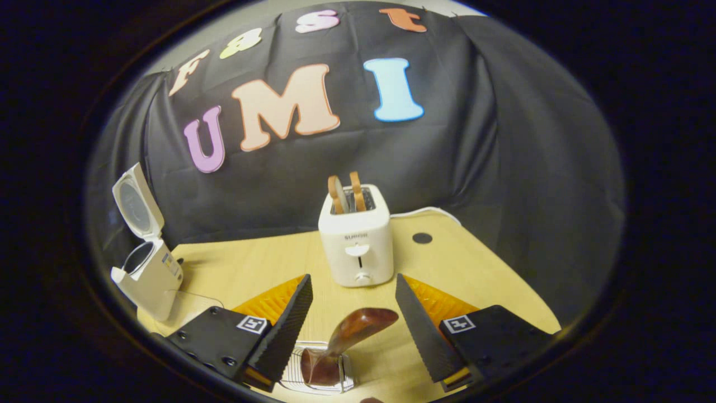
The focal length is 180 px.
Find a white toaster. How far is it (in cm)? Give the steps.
Position in the image: (356, 235)
Edge pixels: (321, 239), (391, 232)
Apparent span = sqrt((391 - 321)^2 + (239 - 232)^2) = 70 px
Actual span: about 12.2 cm
Depth = focal length * actual span / apparent span = 180 * 12.2 / 70 = 31.4 cm
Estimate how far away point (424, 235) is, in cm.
50.1
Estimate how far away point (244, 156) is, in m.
0.577
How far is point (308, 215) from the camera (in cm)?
69.8
